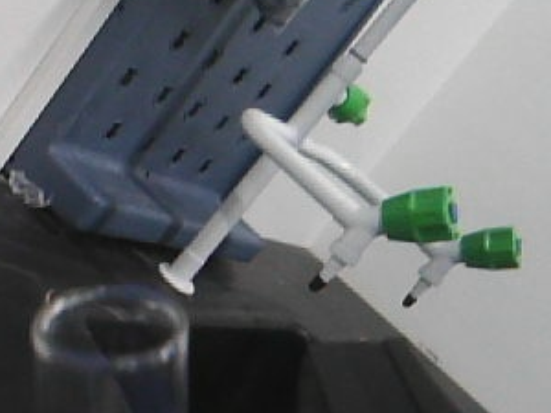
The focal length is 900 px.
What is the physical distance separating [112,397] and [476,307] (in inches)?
50.77

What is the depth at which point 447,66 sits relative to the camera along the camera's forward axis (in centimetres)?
139.5

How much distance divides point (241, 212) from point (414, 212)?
0.229 m

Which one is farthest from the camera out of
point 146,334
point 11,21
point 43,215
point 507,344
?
point 507,344

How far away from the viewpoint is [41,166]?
2.610ft

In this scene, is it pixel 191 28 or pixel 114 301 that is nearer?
pixel 114 301

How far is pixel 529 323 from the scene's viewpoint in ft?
4.325

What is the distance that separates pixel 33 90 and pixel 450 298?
79.5 centimetres

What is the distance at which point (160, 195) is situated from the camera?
0.919 m

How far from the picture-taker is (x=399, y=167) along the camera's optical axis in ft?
4.705

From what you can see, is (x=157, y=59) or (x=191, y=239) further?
(x=191, y=239)

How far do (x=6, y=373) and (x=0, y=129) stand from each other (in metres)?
0.308

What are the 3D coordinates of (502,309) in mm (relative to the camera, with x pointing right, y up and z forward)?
(308, -142, 1338)

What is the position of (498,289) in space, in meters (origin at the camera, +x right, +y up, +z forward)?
(0.305, -0.115, 1.345)

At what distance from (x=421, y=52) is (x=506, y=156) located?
195 mm

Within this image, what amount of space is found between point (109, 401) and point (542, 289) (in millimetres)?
1269

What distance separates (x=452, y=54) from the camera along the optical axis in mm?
1378

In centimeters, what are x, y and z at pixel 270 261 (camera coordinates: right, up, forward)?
(-0.8, -7.5, 124.6)

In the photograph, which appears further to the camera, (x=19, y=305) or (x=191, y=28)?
(x=191, y=28)

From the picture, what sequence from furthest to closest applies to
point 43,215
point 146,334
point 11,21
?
point 43,215 → point 11,21 → point 146,334

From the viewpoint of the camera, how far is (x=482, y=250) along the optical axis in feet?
2.652

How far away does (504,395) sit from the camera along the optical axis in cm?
132.2

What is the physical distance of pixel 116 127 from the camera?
86.1 centimetres
